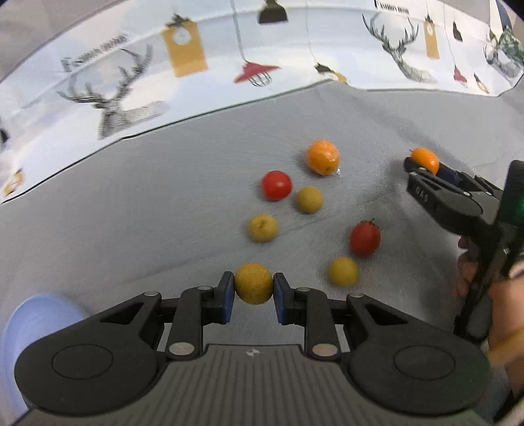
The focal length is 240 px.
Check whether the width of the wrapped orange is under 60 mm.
yes
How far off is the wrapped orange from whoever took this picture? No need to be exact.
245 mm
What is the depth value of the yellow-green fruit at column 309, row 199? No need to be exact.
232 mm
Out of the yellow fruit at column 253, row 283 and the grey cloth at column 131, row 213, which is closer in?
the yellow fruit
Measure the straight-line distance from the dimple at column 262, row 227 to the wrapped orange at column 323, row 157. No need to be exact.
101 mm
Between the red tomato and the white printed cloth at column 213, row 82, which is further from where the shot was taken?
the white printed cloth
